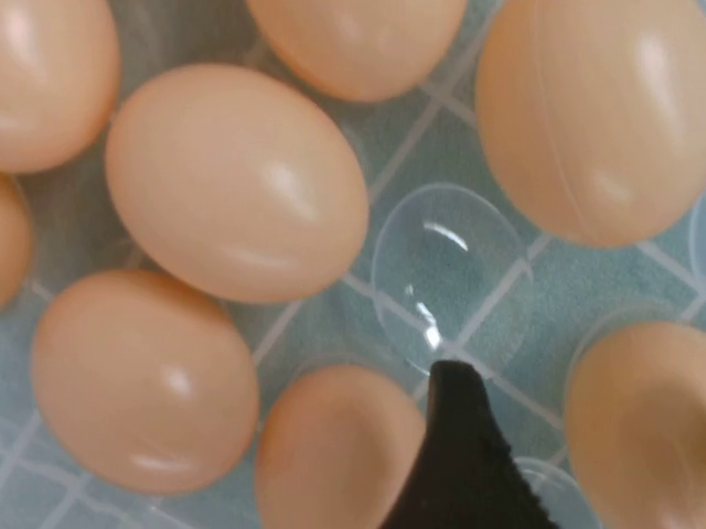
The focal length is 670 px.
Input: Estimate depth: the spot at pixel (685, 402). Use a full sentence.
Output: The photo places the spot at pixel (685, 402) at a depth of 14 centimetres.
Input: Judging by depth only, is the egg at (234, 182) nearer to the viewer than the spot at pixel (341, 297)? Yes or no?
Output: yes
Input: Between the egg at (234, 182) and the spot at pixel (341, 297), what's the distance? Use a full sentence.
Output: Measured in 3D, the distance from the egg at (234, 182) to the spot at pixel (341, 297) is 6 centimetres.
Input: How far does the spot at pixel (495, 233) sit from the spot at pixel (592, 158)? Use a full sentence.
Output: The spot at pixel (592, 158) and the spot at pixel (495, 233) sit about 5 centimetres from each other.
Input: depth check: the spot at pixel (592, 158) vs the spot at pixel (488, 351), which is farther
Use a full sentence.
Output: Ranking the spot at pixel (592, 158) and the spot at pixel (488, 351) by depth, the farther comes out as the spot at pixel (488, 351).
